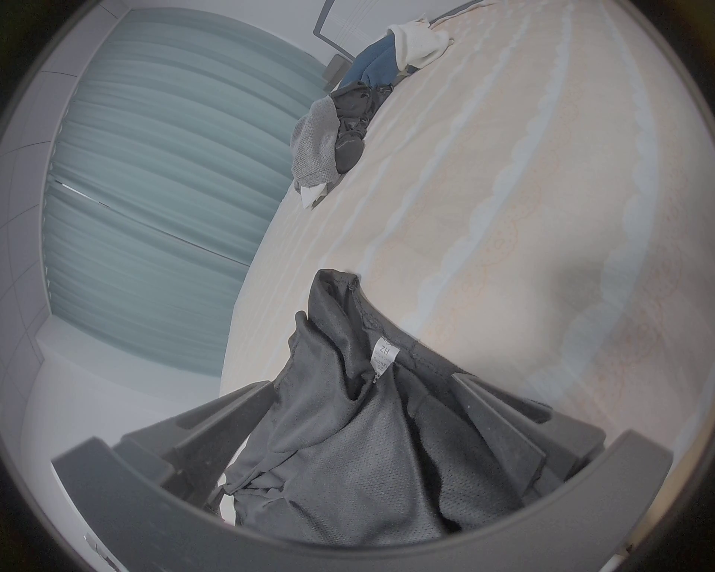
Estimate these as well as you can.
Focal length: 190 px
The 3D distance between the spot at pixel (474, 154) and the spot at pixel (224, 163) comes to 161 cm.
The distance between the lens and the spot at pixel (224, 163) is 106 cm.
The spot at pixel (193, 207) lies at a distance from the spot at pixel (470, 373) of about 176 cm.
The direct distance between the spot at pixel (438, 260) and the spot at pixel (461, 122) works out to 14 cm.
Seen from the camera, the spot at pixel (461, 122) lies at a depth of 13 cm.
In camera coordinates, the spot at pixel (186, 215) has a depth of 111 cm.
Relative to the camera, the spot at pixel (438, 260) sits at a depth of 11 cm.
The distance between the lens and the spot at pixel (470, 373) is 8 cm.
